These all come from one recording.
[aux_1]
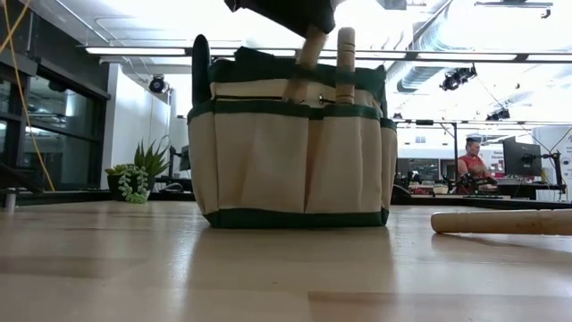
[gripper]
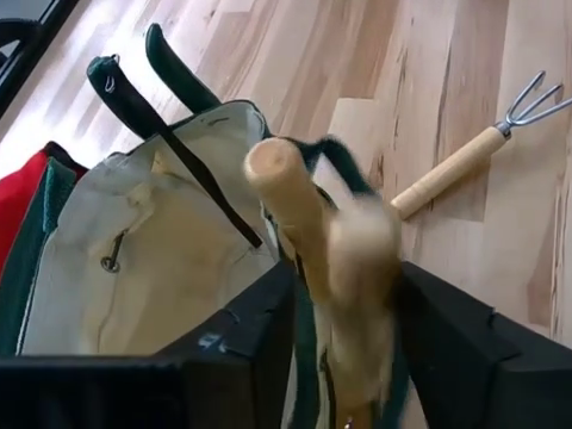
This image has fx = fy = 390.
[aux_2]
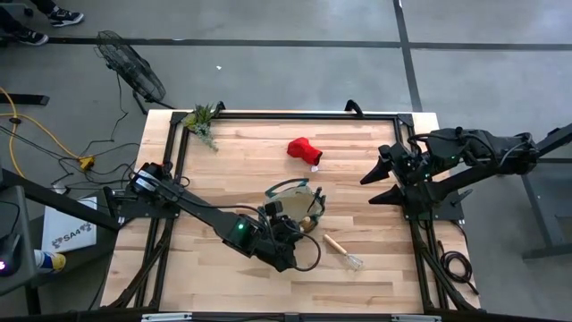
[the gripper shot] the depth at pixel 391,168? 30.8 centimetres
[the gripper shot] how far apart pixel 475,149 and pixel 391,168 6.4 centimetres
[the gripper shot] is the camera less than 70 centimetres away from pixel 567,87 yes
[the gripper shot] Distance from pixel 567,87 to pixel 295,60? 24.4 centimetres
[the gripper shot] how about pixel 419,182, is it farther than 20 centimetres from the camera yes
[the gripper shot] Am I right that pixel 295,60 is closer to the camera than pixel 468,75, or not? no
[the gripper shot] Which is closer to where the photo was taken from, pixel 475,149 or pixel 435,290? pixel 435,290
